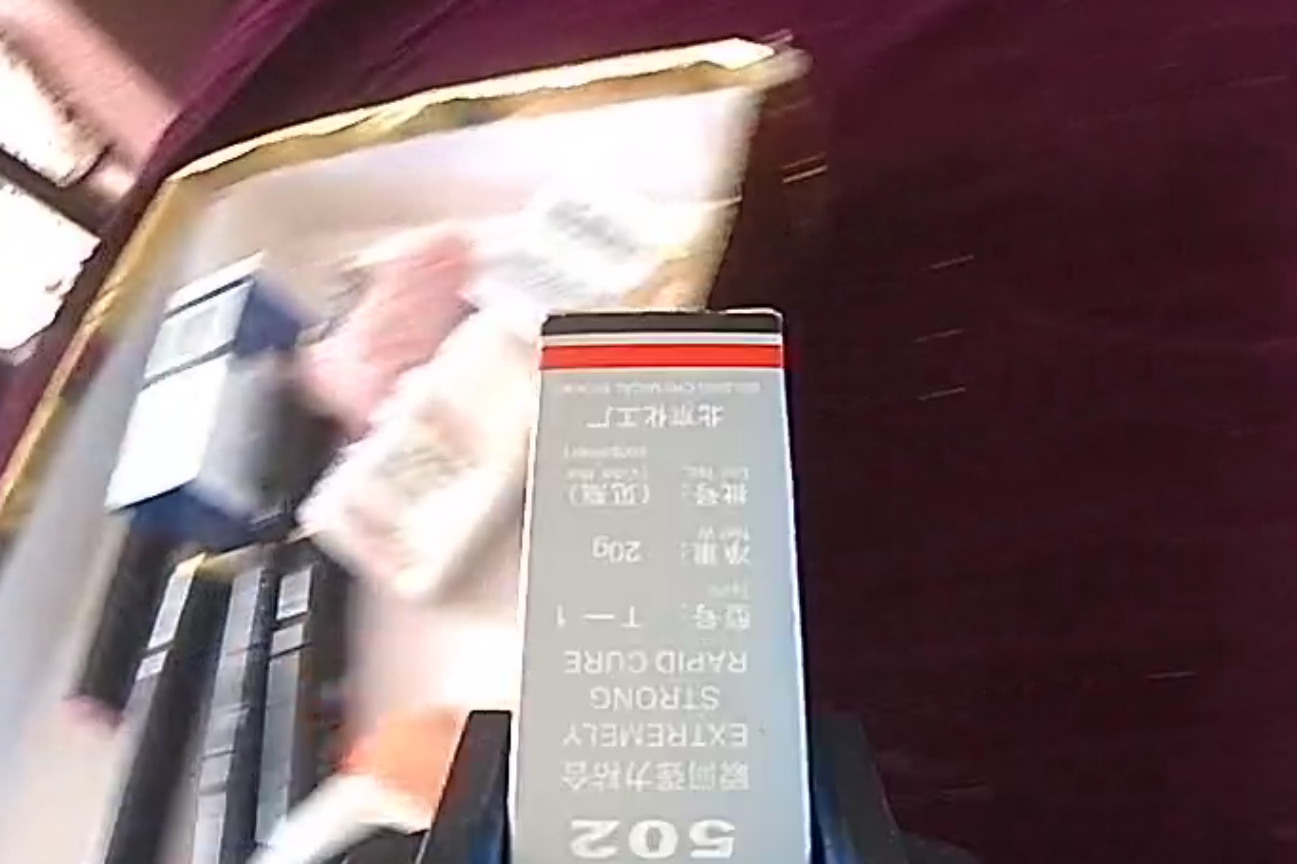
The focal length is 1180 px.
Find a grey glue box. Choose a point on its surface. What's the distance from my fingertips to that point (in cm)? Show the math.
Where the fingertips would meet: pixel (663, 788), depth ≈ 12.9 cm
Grey glue box: pixel (661, 714), depth ≈ 10.5 cm
Forward = object depth - fingertip depth = 10.5 - 12.9 = -2.4 cm
Right of the fingertips ≈ 0.0 cm
Down from the fingertips ≈ -1.4 cm
Distance = √(forward² + right² + down²) = √((-2.4)² + 0.0² + (-1.4)²) = 2.8 cm
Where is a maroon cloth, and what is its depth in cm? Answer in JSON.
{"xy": [1284, 164], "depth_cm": 20.4}
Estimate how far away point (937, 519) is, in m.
0.210
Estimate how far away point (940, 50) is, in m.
0.266
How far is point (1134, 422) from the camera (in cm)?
19.8
